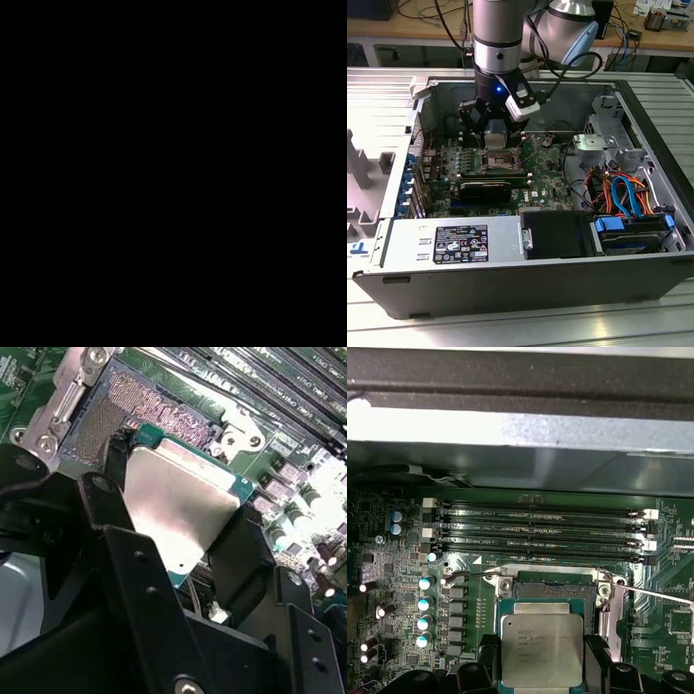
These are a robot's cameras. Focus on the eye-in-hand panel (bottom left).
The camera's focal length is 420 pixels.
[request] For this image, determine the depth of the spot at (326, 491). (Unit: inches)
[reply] Roughly 8.7 inches
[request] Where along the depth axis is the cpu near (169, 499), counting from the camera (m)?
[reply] Roughly 0.151 meters
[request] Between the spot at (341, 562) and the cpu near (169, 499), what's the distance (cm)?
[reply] Roughly 13.7 centimeters
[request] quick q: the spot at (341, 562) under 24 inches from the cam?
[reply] Yes
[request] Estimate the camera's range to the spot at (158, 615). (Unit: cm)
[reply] Roughly 7.7 centimeters
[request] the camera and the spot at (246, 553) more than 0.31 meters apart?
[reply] No
